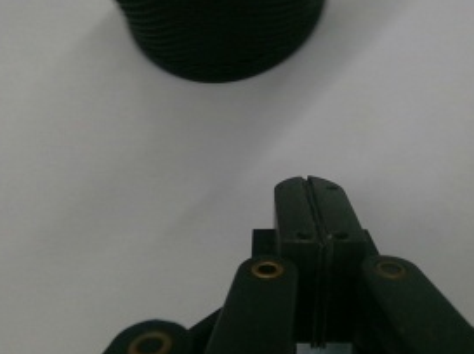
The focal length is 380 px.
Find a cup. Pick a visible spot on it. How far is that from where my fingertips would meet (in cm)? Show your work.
Where the fingertips would meet: pixel (298, 212), depth ~ 11.4 cm
Cup: pixel (219, 32), depth ~ 12.1 cm
Forward = object depth - fingertip depth = 12.1 - 11.4 = 0.7 cm
Right of the fingertips ~ -2.5 cm
Down from the fingertips ~ -5.8 cm
Straight-line distance = sqrt(forward**2 + right**2 + down**2) = sqrt(0.7**2 + (-2.5)**2 + (-5.8)**2) = 6.4 cm
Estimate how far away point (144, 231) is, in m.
0.129
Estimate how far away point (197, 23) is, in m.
0.118
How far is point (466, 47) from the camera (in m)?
0.138
